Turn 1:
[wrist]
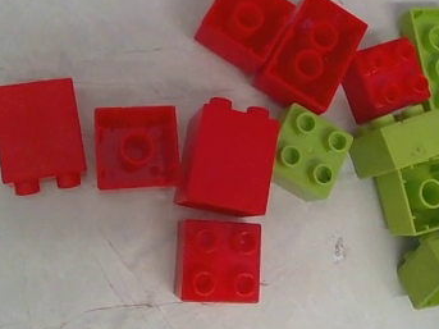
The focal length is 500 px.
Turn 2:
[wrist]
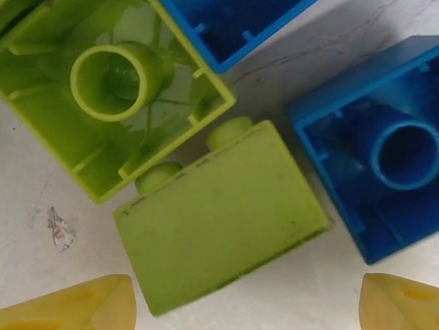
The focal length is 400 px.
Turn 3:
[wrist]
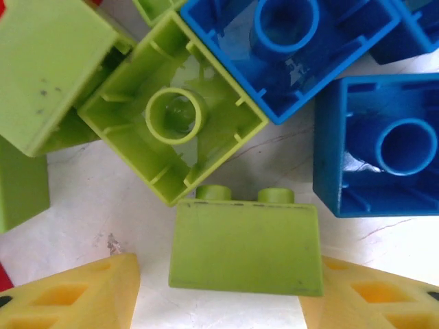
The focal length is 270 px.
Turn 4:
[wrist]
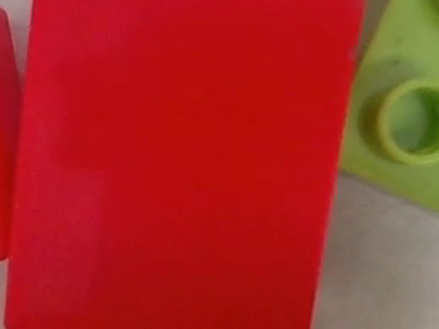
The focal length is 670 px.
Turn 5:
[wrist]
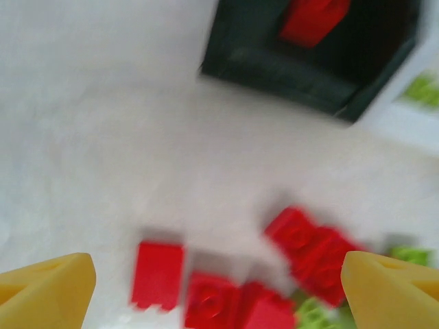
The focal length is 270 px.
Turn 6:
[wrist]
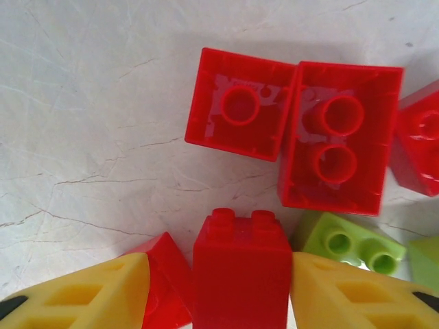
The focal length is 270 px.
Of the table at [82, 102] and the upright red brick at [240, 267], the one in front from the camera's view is the upright red brick.
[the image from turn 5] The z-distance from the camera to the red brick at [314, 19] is 191 mm.
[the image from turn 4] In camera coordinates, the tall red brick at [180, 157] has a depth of 65 mm.
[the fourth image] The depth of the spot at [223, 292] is 66 mm.
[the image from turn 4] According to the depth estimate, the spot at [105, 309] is 66 mm from the camera.
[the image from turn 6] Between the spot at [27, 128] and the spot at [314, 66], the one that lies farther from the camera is the spot at [27, 128].
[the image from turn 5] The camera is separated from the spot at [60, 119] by 190 mm.
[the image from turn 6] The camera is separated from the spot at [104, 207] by 123 mm.
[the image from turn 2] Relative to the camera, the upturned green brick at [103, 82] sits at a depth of 78 mm.
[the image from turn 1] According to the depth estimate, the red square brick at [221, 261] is 200 mm from the camera.
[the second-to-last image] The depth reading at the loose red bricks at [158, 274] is 174 mm.
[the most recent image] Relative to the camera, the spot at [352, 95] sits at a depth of 90 mm.
